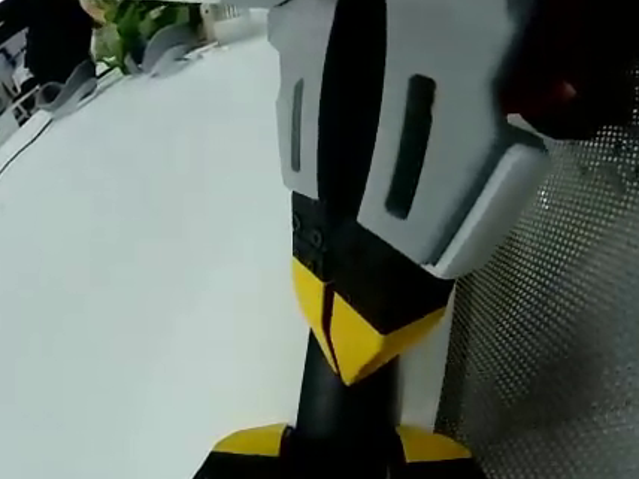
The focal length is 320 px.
Work out whether the white table at (105, 335) or point (194, 100) is the more distant one.
=> point (194, 100)
Work out whether the black remote control at (336, 417) or point (462, 17) is the more distant one.
=> the black remote control at (336, 417)
Work out whether point (205, 361) or point (91, 230) is the more distant one.
=> point (91, 230)
